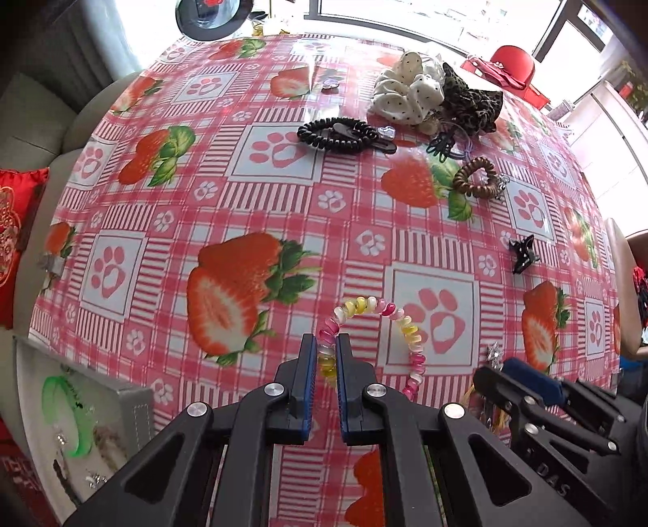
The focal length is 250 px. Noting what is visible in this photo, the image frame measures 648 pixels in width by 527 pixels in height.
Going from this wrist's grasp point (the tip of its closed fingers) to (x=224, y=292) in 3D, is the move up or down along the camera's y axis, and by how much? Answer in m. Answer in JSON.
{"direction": "up", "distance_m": 0.025}

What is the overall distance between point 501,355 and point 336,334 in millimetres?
130

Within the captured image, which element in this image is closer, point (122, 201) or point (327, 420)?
point (327, 420)

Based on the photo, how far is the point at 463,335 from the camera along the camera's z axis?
0.150 meters

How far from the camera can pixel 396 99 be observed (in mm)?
188

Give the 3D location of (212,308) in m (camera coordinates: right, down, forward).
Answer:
(-0.072, 0.020, 0.146)

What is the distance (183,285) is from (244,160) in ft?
0.355

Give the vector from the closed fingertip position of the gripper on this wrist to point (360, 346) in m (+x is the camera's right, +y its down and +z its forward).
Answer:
(0.021, 0.007, 0.014)

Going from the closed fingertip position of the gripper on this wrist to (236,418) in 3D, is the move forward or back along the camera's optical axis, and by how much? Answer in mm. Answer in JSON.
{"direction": "back", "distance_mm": 67}

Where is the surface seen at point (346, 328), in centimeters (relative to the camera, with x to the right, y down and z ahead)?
(1.2, 3.1, 14.7)

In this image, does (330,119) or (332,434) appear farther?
(330,119)

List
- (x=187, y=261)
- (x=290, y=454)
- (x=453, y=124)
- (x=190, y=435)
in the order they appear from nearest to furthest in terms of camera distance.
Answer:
(x=190, y=435) < (x=290, y=454) < (x=187, y=261) < (x=453, y=124)

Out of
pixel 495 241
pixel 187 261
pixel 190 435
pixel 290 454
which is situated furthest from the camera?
pixel 495 241

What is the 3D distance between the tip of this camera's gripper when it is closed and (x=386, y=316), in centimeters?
3.7

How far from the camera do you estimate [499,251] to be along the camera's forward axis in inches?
6.72

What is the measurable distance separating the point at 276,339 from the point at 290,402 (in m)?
0.069

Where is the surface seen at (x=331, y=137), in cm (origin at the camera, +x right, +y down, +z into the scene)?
(0.4, -11.3, 18.1)

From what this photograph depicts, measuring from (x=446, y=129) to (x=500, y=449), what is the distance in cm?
26.2

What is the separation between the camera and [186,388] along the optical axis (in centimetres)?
13.0

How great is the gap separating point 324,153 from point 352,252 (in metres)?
0.088

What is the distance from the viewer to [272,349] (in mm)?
141

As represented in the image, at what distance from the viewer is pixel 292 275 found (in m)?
0.154

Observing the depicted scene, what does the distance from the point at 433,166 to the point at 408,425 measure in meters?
0.201

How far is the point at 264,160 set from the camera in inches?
7.04

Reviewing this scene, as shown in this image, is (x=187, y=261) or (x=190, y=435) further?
(x=187, y=261)

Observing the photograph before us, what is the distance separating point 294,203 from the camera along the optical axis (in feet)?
0.549

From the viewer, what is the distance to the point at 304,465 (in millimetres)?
122
